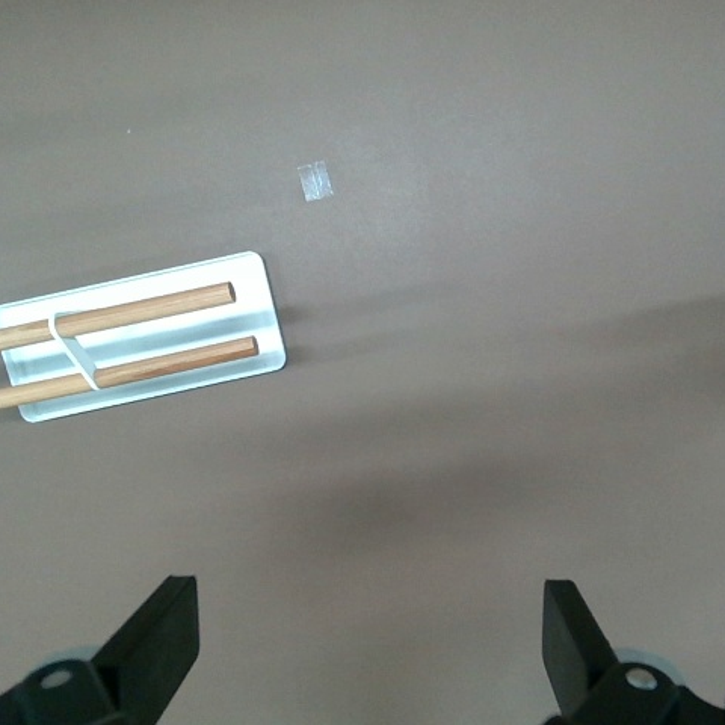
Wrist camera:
[INFO] side shift to align with the white tray at pixel x=251, y=316: Left: 12.9 cm.
[INFO] Cam-frame fingertip up/down to face the white tray at pixel x=251, y=316: Up.
[INFO] remaining end effector advance to the white tray at pixel x=251, y=316: 35.7 cm.
